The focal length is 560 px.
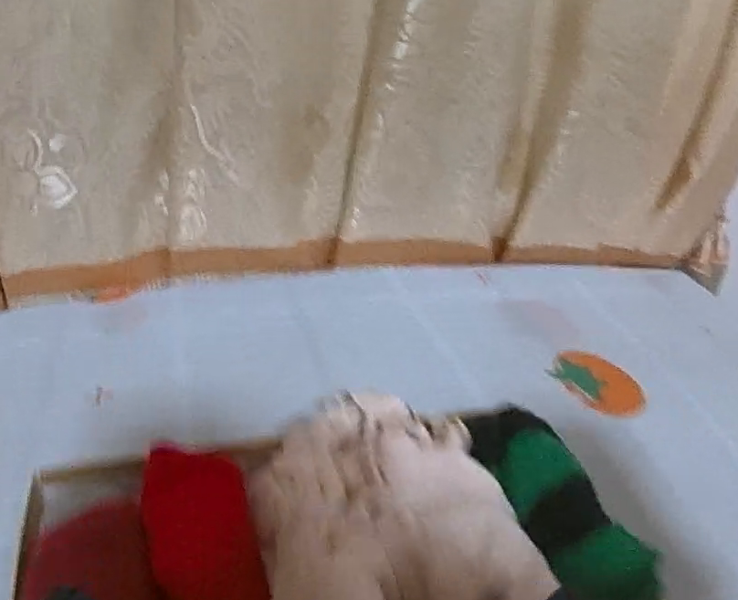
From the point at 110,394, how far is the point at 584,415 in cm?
34.8

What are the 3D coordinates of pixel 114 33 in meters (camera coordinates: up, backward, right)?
(0.219, -0.368, -0.184)

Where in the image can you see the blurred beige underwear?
(386,551)

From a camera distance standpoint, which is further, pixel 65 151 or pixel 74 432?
pixel 65 151

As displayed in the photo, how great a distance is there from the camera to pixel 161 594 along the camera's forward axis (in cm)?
19.3

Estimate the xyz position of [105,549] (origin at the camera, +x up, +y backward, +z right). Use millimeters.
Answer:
(-101, -200, -112)

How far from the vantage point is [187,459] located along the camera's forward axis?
25.6 cm

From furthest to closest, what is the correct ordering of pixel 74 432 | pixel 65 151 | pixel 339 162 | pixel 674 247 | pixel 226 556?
pixel 674 247 → pixel 339 162 → pixel 65 151 → pixel 74 432 → pixel 226 556

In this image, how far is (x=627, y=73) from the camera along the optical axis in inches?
19.59

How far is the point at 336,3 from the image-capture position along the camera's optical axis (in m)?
0.42

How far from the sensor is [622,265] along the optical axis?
66.9cm

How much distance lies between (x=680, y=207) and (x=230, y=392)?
1.904ft

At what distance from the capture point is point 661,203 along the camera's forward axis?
62.3 centimetres

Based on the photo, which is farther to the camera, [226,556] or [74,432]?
[74,432]

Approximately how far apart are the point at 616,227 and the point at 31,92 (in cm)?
61.1

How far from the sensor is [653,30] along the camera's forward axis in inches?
18.64

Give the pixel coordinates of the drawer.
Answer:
(30, 541)

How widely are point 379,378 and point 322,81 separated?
0.838 ft

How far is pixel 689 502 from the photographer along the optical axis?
1.070ft
